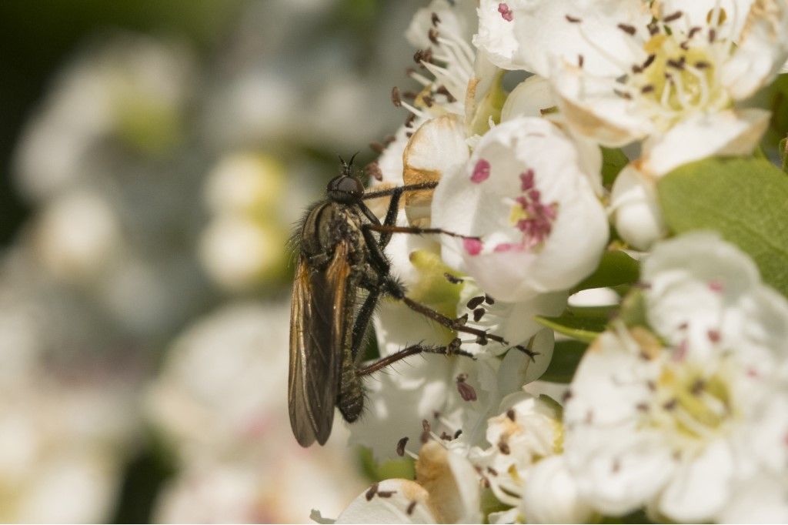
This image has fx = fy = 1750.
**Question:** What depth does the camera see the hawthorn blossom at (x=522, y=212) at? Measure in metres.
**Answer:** Roughly 0.071 metres from the viewpoint.

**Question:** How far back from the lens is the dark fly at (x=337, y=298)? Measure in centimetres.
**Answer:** The dark fly at (x=337, y=298) sits about 8.6 centimetres away.

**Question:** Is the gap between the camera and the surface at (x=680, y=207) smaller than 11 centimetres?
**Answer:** yes

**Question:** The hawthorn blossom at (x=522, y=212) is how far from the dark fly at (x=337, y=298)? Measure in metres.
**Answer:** About 0.018 metres.

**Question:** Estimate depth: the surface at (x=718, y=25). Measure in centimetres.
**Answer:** The surface at (x=718, y=25) sits about 7.1 centimetres away.

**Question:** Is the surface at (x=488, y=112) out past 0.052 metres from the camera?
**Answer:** yes

